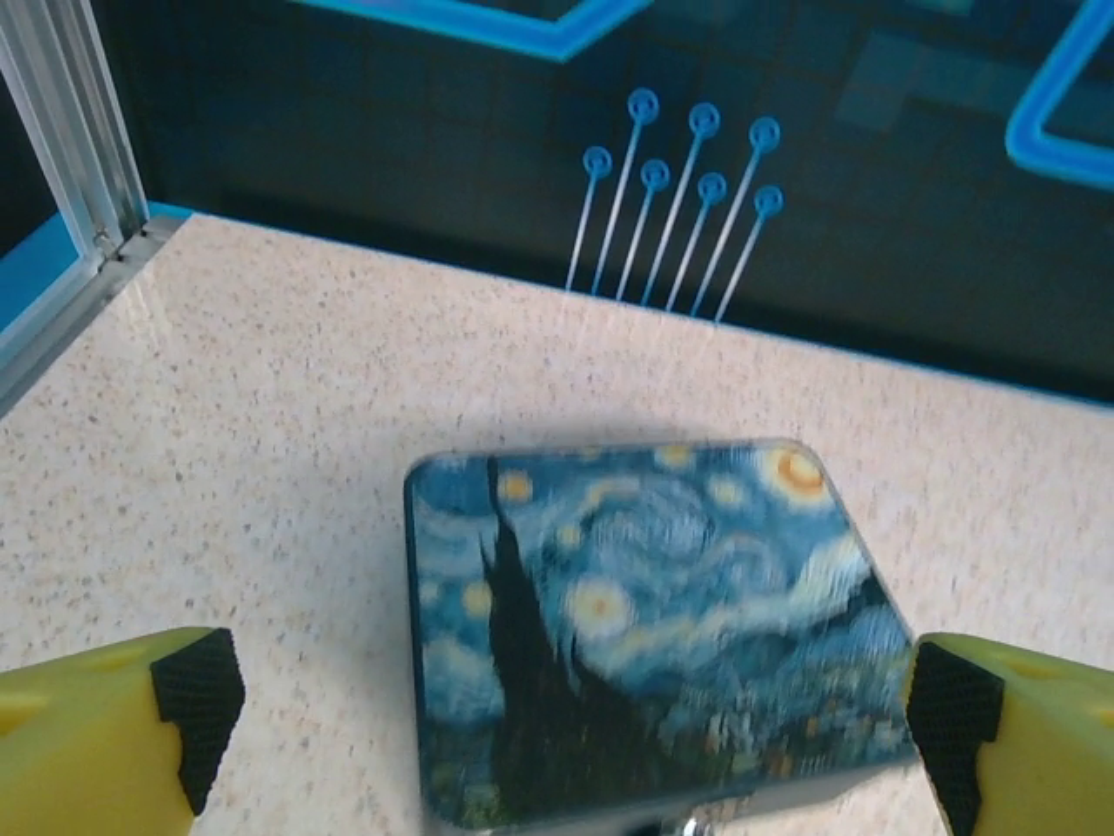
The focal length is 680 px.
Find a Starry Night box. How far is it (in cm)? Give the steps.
Pixel: (658, 631)
Edges: (415, 650), (906, 628)
Span in pixels = √((906 - 415)² + (650 - 628)²) = 491 px
Physical span ≈ 17.1 cm
Distance from the camera = focal length × physical span / span in pixels = 680 × 17.1 / 491 = 23.7 cm
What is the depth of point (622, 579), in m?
0.235
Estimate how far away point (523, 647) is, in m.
0.213
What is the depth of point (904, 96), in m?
0.378
